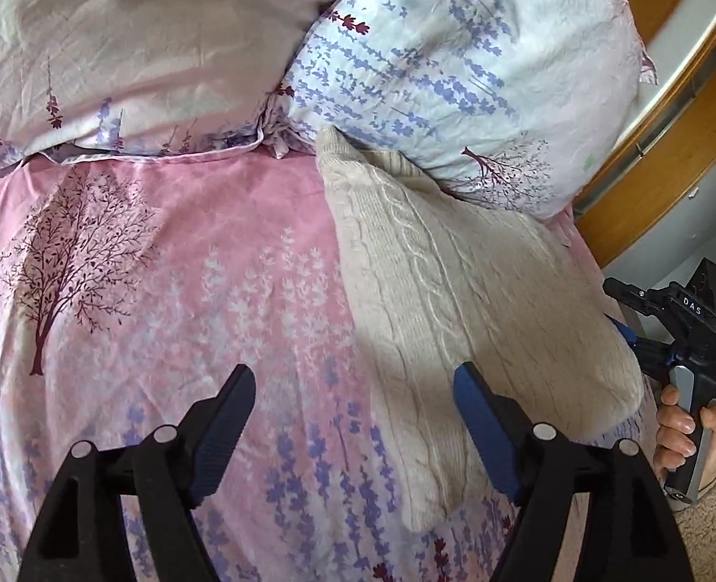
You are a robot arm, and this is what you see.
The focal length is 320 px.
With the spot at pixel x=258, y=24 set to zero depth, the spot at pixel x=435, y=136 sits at 8 centimeters.
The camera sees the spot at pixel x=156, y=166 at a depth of 18 centimeters.
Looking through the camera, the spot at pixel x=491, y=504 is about 15 centimeters away.
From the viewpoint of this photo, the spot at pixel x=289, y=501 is 11 centimeters away.
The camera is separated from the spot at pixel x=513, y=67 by 18 centimeters.
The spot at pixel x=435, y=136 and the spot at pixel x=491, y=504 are 26 centimeters apart.
